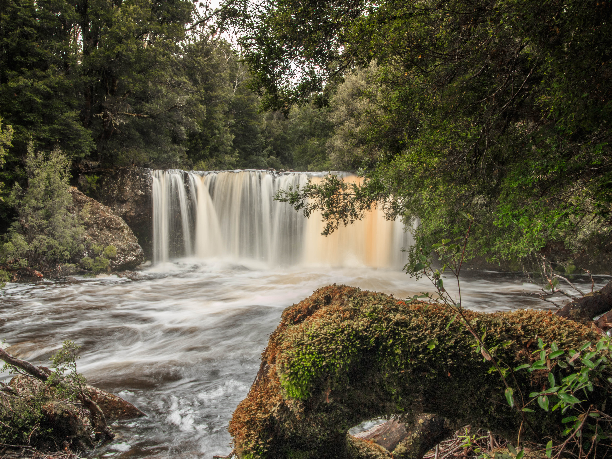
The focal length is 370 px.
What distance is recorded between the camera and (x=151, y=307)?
32.2 ft

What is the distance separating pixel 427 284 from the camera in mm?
12900

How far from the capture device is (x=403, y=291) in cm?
1166

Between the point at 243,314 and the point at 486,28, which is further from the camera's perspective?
the point at 243,314

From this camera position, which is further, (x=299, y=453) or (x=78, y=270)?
(x=78, y=270)

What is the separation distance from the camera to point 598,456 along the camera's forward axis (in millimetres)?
1928

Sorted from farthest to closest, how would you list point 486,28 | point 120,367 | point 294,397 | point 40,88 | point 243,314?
point 40,88 → point 243,314 → point 120,367 → point 486,28 → point 294,397

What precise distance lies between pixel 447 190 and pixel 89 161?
51.7ft

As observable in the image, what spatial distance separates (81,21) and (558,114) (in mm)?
17367

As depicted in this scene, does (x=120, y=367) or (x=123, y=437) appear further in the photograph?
(x=120, y=367)

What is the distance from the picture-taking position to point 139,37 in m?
14.9

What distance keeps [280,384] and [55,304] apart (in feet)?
31.5

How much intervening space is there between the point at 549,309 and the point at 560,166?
1484 millimetres

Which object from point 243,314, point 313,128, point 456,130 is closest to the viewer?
point 456,130

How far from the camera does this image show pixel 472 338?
2.35 metres

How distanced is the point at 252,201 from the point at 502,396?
54.4 ft

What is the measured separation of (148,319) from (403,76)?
7.59 meters

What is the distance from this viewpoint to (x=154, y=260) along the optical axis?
54.3 feet

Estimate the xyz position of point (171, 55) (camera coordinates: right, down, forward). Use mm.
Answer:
(-5885, -7589, 15713)

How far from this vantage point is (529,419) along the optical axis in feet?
7.02

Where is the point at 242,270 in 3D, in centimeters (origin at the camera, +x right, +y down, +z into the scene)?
(-292, 186, 1657)

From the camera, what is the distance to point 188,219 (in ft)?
58.2

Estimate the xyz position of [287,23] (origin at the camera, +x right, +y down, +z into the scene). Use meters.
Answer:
(-0.23, -2.55, 4.53)
